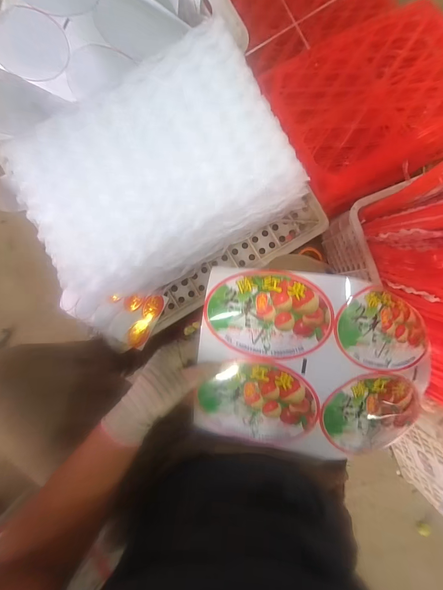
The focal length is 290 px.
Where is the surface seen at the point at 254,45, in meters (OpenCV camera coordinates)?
(0.082, -0.618, 0.726)

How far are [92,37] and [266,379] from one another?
69.6 cm

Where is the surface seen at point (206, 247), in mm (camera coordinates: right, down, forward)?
(-24, -76, 463)

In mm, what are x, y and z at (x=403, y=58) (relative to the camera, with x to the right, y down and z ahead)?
(387, -502, 619)

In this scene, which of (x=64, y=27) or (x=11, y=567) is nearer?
(x=11, y=567)

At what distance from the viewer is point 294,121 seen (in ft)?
1.989

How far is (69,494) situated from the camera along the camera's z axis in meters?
0.312

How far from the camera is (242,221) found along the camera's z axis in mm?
434

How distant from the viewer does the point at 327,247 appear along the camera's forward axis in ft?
2.605

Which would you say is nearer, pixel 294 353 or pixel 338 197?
pixel 294 353

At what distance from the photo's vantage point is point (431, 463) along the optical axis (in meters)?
0.679

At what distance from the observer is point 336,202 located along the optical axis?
2.111ft

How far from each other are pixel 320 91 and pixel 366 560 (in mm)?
1309

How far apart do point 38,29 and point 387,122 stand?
0.709 meters

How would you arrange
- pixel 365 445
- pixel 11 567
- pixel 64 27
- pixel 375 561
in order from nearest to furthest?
pixel 11 567 < pixel 365 445 < pixel 64 27 < pixel 375 561

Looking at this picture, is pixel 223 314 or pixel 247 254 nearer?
pixel 223 314

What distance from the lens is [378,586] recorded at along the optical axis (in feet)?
2.791

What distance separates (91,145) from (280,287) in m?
0.329

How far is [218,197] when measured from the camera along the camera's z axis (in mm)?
390

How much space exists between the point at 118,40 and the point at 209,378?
64.6 centimetres

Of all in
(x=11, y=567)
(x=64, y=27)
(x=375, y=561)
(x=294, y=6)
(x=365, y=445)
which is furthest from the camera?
(x=375, y=561)

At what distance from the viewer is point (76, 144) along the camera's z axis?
0.409 m

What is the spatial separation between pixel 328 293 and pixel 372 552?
3.269ft
